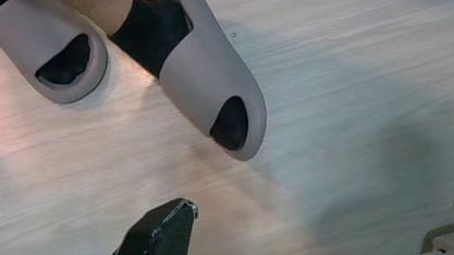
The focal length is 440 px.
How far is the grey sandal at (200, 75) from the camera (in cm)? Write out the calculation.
Real size ≈ 9.6 cm
Edges: (169, 95), (236, 53)
Size in pixels = √((236 - 169)² + (95 - 53)²) = 79 px
Distance from the camera = focal length × real size / size in pixels = 440 × 9.6 / 79 = 53.5 cm
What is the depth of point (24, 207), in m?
0.56
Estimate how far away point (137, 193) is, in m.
0.56
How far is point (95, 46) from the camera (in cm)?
61.3
